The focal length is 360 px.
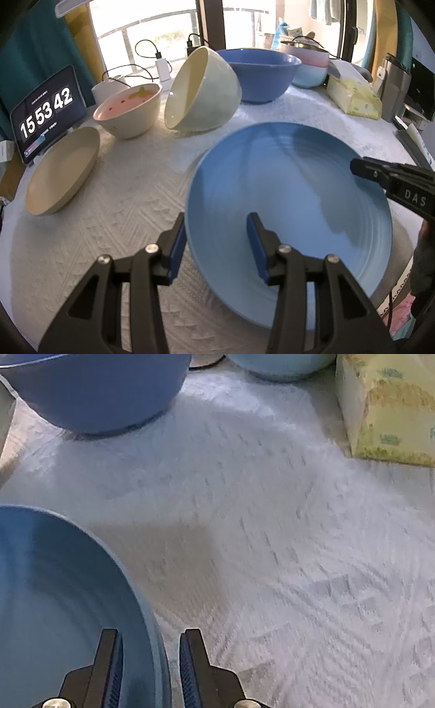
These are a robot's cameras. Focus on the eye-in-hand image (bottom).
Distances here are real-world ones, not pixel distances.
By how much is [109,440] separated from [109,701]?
0.21 meters

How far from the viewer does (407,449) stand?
201 millimetres

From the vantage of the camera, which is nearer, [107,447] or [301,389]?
[107,447]

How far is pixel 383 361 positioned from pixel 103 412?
185 millimetres

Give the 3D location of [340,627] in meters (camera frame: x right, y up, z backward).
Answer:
(0.054, -0.040, -0.145)

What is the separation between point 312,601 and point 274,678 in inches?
1.55

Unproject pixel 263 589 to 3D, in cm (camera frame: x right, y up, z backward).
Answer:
(2.1, -2.6, -16.1)

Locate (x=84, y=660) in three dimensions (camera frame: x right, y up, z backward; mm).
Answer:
(-52, -53, -132)

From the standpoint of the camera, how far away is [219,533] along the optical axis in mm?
186

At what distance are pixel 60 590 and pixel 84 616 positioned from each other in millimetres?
20

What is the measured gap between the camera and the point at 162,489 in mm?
212

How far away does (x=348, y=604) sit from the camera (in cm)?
15.2

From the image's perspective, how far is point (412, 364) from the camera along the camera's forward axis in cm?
18.8

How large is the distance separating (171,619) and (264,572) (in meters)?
0.05

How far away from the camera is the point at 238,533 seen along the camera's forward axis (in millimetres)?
184

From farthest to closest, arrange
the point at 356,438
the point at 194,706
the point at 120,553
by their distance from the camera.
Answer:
1. the point at 356,438
2. the point at 120,553
3. the point at 194,706

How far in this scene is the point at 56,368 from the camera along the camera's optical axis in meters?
0.18

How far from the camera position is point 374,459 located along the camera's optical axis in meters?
0.21

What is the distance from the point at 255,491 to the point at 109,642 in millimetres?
128

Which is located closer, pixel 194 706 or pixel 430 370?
pixel 194 706

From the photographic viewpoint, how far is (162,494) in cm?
20.9

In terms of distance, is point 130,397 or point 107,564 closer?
point 107,564

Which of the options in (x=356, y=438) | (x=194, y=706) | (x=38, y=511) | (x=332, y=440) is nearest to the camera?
(x=194, y=706)
